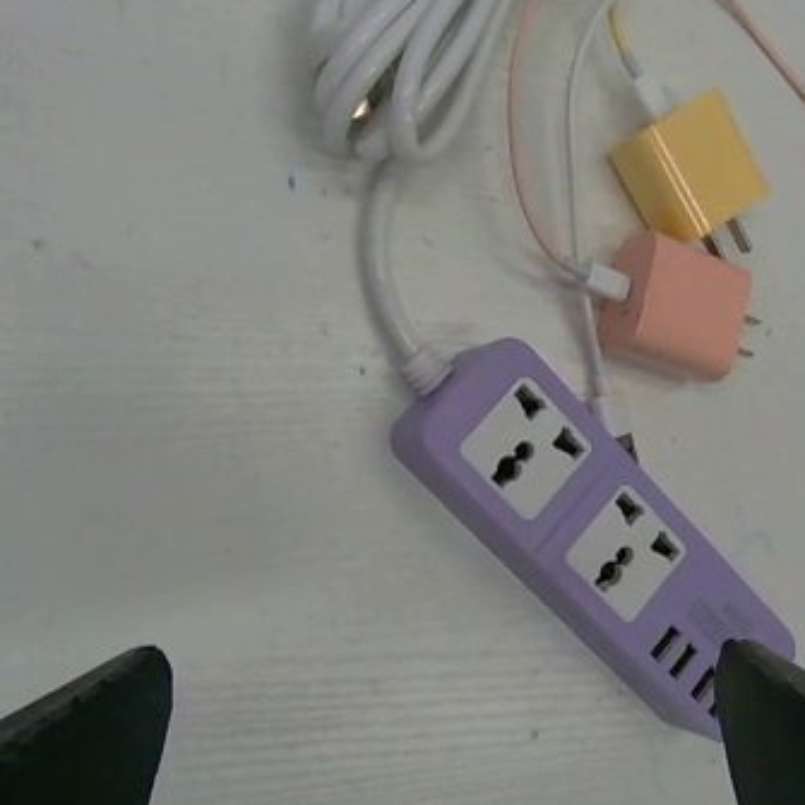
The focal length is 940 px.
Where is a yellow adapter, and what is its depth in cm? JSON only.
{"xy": [686, 167], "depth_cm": 32.0}
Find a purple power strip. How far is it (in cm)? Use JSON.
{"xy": [589, 534], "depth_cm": 30.4}
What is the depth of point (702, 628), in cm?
32.0
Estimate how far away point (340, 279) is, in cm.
30.3
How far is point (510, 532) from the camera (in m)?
0.294
